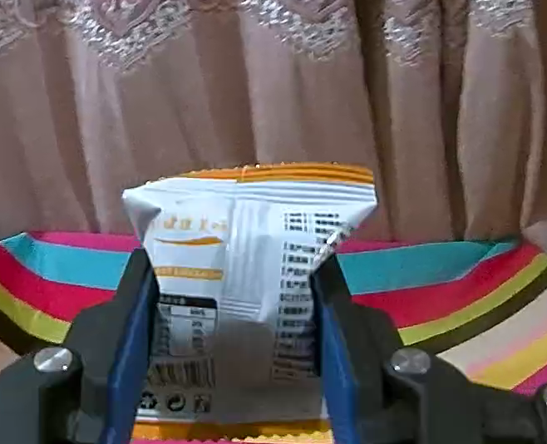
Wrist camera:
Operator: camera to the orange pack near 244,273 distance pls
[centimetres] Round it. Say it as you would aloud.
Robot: eleven centimetres
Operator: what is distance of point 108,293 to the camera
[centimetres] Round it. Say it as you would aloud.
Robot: seventy-eight centimetres
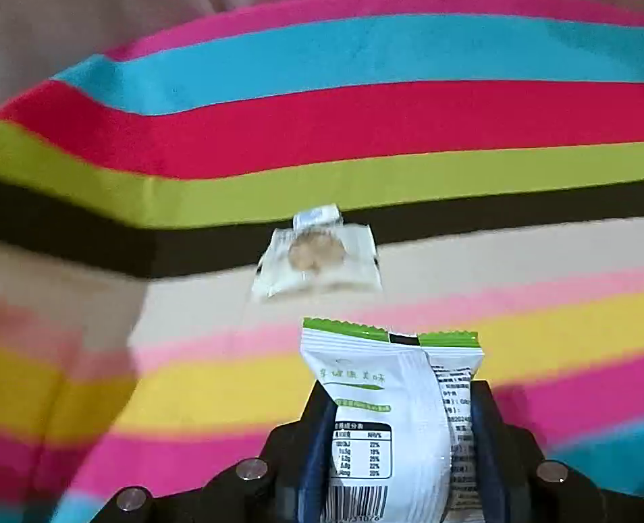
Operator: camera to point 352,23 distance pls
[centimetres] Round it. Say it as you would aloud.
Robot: thirty-two centimetres
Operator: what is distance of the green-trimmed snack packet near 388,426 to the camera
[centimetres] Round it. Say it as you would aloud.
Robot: ten centimetres
